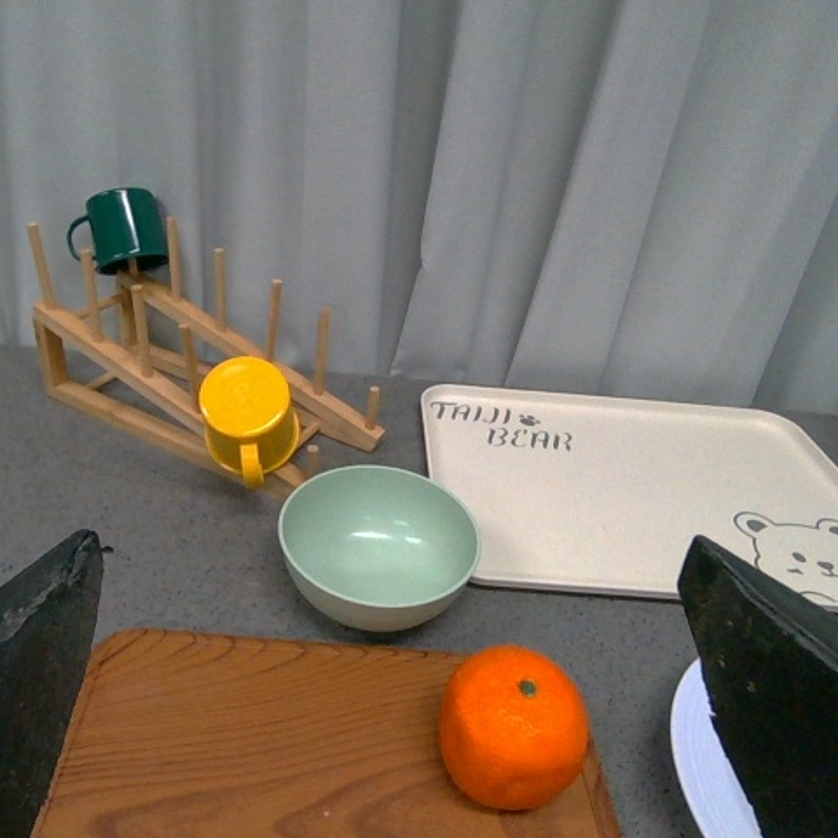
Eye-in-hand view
offset fingertips→the orange, gripper frame, all three axes
Measure in inches. Digits only. Count left and up and forward as positive. Answer: [-3.2, -8.6, 5.4]
